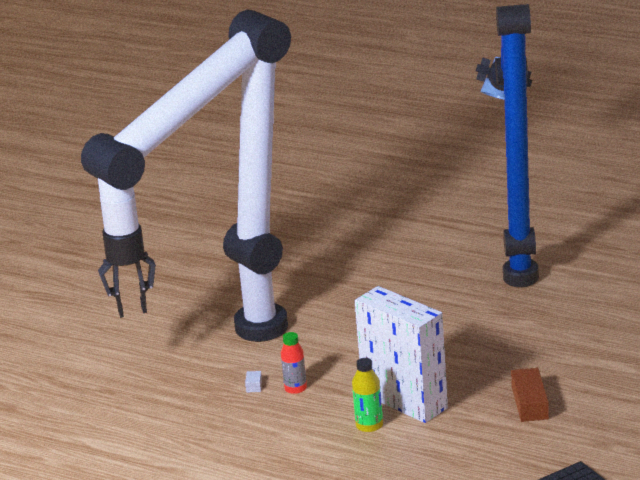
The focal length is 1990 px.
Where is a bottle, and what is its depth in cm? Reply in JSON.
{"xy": [293, 364], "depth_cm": 388.3}
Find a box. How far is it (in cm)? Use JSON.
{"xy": [404, 351], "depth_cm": 374.6}
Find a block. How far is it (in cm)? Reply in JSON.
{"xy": [253, 381], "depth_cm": 392.4}
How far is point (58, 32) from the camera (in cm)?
563.8
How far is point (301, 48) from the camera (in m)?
5.40
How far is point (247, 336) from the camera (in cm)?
409.4
